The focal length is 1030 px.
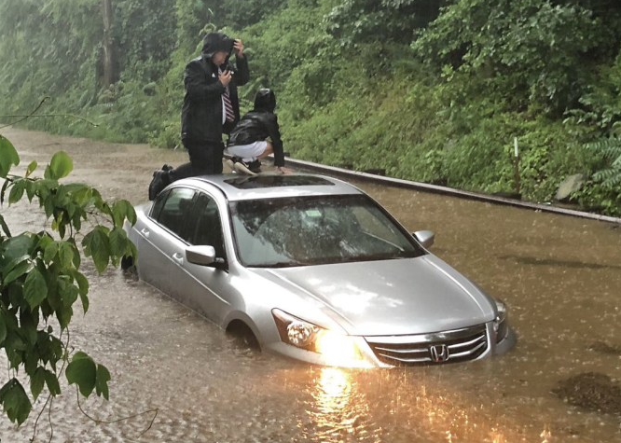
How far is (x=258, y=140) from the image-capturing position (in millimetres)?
12003

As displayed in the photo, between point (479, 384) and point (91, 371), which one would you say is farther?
point (479, 384)

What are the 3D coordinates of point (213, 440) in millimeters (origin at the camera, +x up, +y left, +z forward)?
(-1223, 539, 5746)

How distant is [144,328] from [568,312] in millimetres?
3575

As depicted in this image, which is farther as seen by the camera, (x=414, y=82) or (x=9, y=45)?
(x=9, y=45)

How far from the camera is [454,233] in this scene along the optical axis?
1286cm

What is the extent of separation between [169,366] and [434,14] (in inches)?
640

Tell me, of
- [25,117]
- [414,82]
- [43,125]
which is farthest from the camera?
[43,125]

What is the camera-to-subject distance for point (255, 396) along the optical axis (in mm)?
6478

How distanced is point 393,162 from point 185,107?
8.22m

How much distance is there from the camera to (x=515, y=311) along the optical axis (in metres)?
8.81

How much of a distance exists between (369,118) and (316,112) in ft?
8.21

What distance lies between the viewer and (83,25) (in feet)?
132

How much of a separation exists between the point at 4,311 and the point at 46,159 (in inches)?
928

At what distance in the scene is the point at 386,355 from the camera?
21.4ft

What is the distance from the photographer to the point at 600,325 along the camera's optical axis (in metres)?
8.39

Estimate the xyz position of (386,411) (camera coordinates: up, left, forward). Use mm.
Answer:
(-1135, -453, 6144)

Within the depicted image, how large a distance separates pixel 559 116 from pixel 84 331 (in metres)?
11.1

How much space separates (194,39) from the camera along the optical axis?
34.5m

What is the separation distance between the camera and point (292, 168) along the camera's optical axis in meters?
21.0

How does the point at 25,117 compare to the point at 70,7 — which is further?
the point at 70,7

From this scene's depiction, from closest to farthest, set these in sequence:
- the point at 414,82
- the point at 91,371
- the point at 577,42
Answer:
the point at 91,371, the point at 577,42, the point at 414,82

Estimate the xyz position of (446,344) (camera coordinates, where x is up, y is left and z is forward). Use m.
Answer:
(-0.80, -0.88, 6.68)
